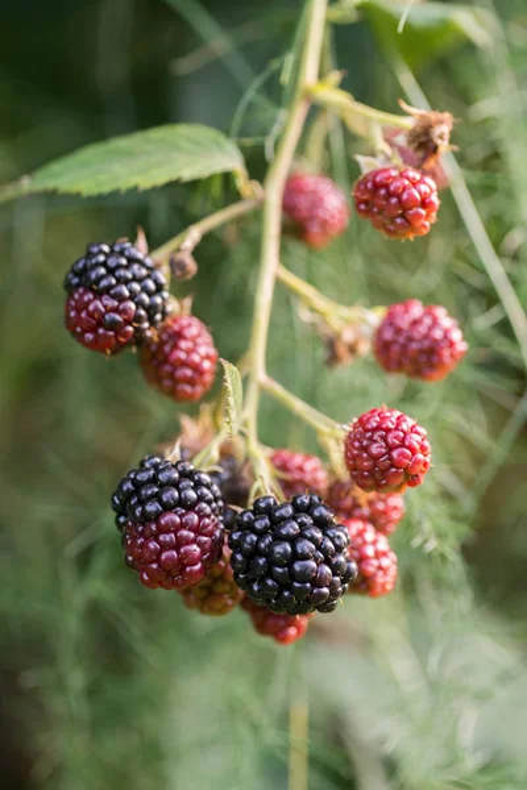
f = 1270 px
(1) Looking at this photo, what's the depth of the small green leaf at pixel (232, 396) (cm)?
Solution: 18.6 cm
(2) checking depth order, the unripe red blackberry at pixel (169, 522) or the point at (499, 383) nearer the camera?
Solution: the unripe red blackberry at pixel (169, 522)
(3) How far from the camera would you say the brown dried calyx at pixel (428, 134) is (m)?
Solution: 0.211 m
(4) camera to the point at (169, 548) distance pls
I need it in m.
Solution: 0.188 m
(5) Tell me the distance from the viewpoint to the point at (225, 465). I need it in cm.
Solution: 21.4 cm
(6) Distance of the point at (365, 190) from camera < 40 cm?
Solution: yes
